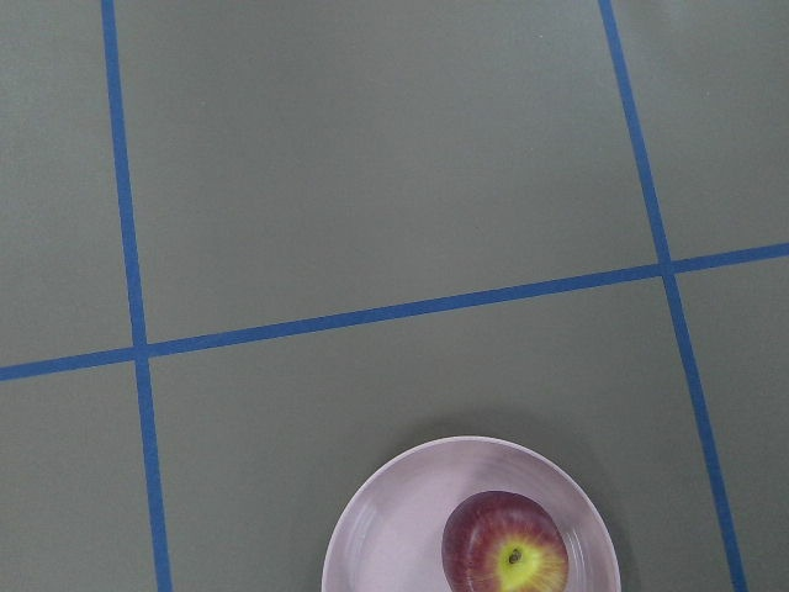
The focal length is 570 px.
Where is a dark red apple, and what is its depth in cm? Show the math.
Location: (502, 545)
Endpoints: (443, 541), (561, 541)
Size in the image = 561 − 443 = 118 px
True size ≈ 7.2 cm
Depth = focal length × true size ÷ size in the image = 570 × 7.2 ÷ 118 = 34.8 cm
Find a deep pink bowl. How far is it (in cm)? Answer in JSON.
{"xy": [385, 545], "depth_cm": 40.2}
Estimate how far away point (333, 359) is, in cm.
42.6
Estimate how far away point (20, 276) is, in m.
0.428
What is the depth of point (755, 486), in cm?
42.0
